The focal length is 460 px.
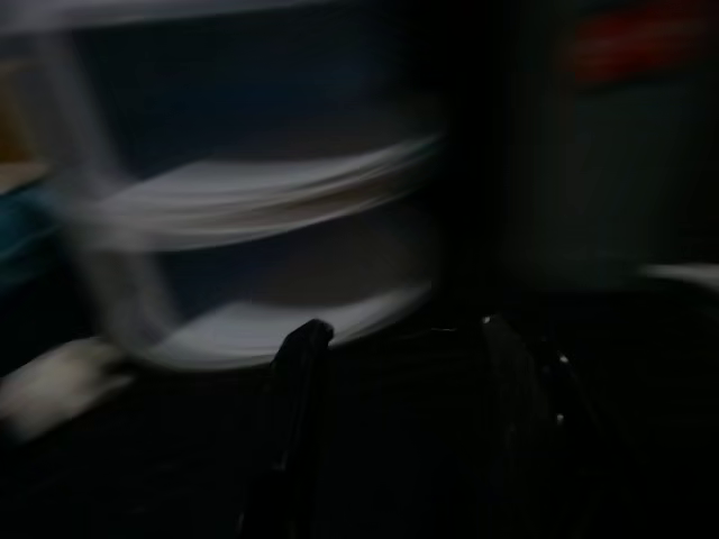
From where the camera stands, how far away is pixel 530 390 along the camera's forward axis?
0.08m

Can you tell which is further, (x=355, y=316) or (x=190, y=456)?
(x=355, y=316)

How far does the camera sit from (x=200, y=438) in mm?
241

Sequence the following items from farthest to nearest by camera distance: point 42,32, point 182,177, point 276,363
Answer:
point 182,177 → point 42,32 → point 276,363

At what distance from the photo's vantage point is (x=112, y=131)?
8.84 inches

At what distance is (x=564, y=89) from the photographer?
26.4 cm

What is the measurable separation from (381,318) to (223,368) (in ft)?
0.34

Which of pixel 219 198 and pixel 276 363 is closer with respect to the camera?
pixel 276 363

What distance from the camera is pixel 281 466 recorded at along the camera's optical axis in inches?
2.45

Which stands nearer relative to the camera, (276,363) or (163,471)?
(276,363)

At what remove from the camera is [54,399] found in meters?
0.26

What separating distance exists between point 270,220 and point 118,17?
0.11 m

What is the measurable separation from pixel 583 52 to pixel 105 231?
278mm

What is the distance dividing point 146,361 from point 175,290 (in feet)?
0.18

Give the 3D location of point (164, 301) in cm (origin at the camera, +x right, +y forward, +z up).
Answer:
(-11.7, 27.0, -2.1)

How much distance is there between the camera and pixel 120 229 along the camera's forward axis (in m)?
0.24

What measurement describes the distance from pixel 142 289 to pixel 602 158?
28.5 centimetres

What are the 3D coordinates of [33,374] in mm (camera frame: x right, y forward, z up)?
(-202, 279, -66)

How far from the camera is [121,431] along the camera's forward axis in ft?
0.81

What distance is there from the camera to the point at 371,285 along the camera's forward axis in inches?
12.35

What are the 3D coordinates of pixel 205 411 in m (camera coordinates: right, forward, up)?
(-0.088, 0.256, -0.081)

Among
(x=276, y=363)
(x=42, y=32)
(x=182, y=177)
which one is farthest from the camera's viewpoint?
(x=182, y=177)

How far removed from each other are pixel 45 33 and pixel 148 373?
18.6 centimetres
